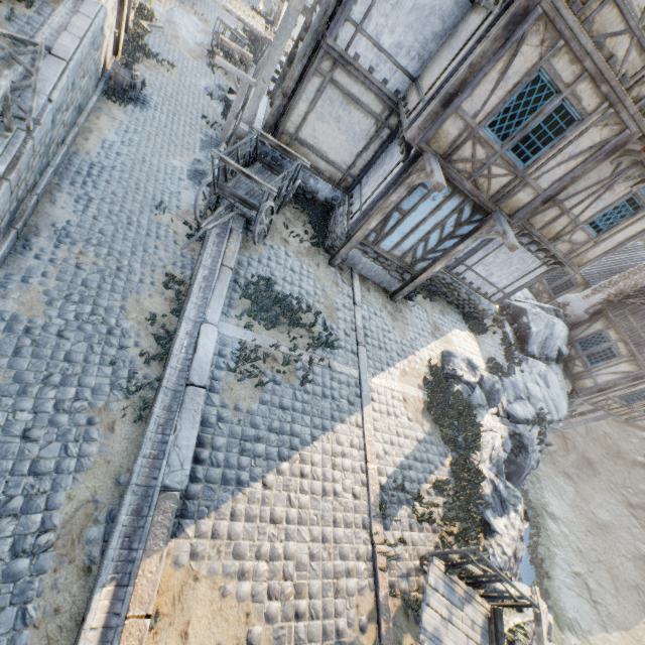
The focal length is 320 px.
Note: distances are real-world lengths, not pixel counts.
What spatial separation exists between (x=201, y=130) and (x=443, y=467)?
17452mm

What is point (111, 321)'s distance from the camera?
690cm

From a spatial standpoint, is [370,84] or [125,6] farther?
[125,6]

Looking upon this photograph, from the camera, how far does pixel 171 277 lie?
8383 millimetres

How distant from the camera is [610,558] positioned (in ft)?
85.0

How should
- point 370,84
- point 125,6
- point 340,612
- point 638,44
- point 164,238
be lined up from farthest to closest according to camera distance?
point 125,6, point 164,238, point 370,84, point 638,44, point 340,612

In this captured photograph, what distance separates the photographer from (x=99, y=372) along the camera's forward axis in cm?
610

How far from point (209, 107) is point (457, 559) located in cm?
2106

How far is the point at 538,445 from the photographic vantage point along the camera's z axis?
11.7m

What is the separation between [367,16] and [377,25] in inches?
12.3

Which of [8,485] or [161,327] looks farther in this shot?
[161,327]

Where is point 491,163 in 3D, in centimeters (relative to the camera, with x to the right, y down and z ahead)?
(407, -383, 777)

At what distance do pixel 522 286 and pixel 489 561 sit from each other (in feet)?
35.3

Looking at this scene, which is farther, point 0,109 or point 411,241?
point 411,241

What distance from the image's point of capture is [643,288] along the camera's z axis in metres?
17.3

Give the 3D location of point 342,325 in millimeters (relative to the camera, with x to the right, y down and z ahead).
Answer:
(552, 71, 9055)

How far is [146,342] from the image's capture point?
23.1 ft

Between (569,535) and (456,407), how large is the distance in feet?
88.8

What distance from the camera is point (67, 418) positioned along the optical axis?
17.6 feet

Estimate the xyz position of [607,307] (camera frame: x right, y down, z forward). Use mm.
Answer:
(14842, -762, 16812)

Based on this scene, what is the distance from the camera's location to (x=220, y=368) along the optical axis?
6312mm

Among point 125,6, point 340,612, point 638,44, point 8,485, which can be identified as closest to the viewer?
point 8,485

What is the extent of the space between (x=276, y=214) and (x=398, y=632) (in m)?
10.2
